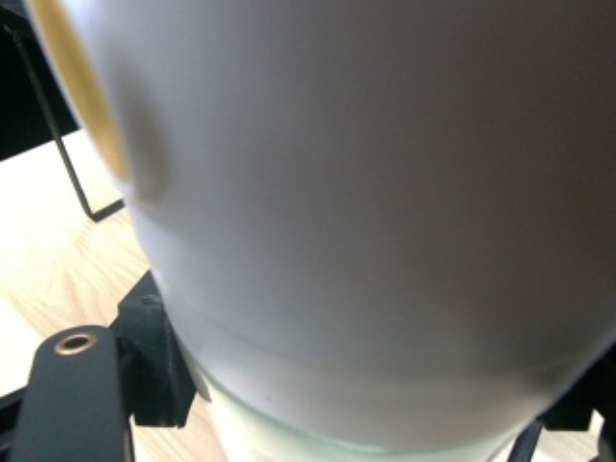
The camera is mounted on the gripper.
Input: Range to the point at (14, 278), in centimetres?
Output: 41.1
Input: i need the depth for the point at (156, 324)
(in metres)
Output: 0.076
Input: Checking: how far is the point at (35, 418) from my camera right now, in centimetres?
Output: 5.6
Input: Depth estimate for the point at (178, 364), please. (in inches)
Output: 3.0
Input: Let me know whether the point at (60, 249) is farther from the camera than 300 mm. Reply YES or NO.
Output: YES
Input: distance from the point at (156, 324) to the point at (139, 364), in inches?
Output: 0.3
